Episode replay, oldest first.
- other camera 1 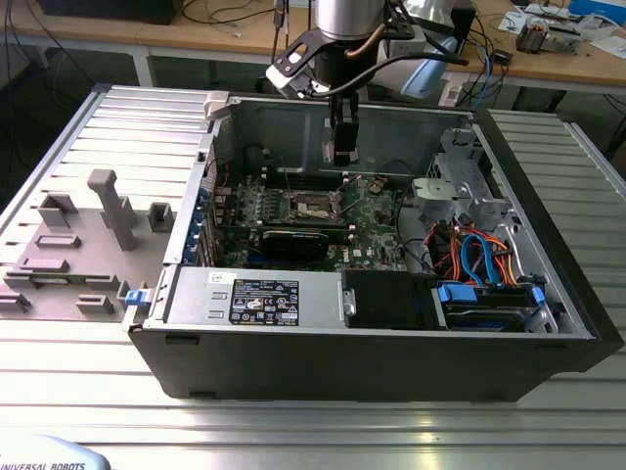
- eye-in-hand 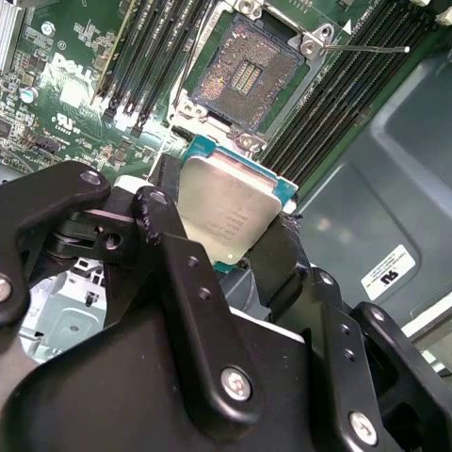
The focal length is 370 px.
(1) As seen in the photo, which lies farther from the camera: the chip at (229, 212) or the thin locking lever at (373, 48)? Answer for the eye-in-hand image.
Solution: the thin locking lever
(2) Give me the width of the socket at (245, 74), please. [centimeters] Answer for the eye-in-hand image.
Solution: 4.8 cm
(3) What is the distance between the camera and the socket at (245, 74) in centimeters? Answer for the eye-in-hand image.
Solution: 23.8 cm
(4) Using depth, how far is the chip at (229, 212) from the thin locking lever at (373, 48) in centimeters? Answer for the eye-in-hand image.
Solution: 15.2 cm
